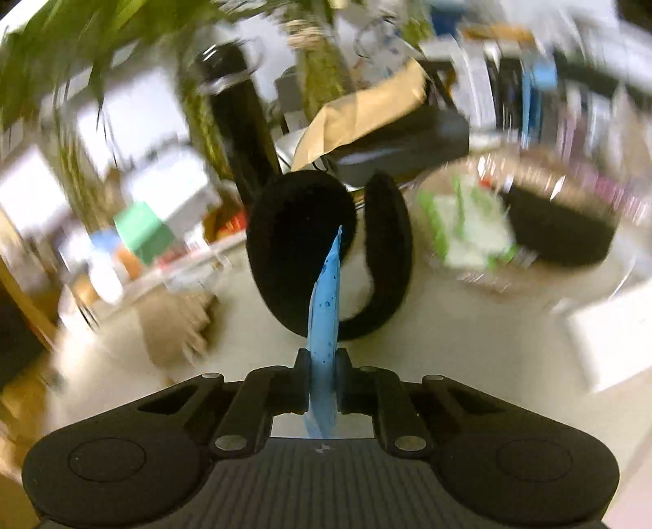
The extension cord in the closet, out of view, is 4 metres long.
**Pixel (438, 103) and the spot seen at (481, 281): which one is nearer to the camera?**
the spot seen at (481, 281)

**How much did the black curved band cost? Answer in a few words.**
Can't tell from the photo

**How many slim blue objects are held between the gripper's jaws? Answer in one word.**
One

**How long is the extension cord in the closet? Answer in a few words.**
4 metres

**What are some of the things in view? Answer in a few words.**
Black curved band, blue strip, green box, glove, plants, clear plastic packaging

